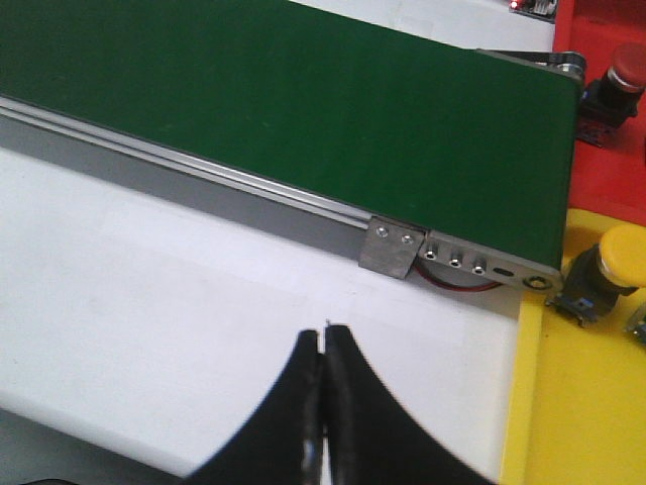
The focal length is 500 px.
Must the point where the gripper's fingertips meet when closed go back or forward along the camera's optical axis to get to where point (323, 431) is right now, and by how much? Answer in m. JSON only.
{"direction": "back", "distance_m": 0.027}

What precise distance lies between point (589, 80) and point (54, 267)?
0.46m

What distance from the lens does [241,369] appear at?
0.31 metres

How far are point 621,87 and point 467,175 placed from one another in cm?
14.8

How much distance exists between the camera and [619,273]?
27.3 cm

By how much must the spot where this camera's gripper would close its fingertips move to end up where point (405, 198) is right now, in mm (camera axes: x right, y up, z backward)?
(48, 51, -178)

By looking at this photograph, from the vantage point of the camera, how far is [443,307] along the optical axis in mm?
340

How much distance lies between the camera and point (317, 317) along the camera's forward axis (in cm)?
33.2

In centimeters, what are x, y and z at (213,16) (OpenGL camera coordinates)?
(-7.5, 15.1, -35.4)

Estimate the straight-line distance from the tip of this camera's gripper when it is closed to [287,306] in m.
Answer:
0.22

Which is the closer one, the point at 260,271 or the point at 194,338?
the point at 194,338

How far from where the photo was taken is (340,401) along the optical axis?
0.270 feet

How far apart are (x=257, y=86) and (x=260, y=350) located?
0.17 m

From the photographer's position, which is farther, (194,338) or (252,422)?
(194,338)

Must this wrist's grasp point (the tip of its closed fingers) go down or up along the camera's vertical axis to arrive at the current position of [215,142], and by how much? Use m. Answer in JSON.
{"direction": "up", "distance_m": 0.086}

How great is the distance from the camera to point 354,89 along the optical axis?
0.33 meters

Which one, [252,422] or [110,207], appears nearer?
[252,422]

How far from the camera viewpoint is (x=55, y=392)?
0.989 ft

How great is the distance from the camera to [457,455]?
296 mm

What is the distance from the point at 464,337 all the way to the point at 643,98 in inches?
10.90

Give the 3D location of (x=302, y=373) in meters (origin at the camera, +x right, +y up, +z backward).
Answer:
(-0.003, -0.026, -0.090)

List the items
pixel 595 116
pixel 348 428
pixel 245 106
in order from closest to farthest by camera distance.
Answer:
pixel 348 428 → pixel 245 106 → pixel 595 116

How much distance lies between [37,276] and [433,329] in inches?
10.48

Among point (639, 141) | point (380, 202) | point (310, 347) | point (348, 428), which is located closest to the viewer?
point (348, 428)

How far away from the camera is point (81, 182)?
0.37 metres

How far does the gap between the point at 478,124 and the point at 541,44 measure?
0.655 feet

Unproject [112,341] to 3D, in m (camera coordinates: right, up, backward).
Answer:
(-0.131, -0.070, -0.317)
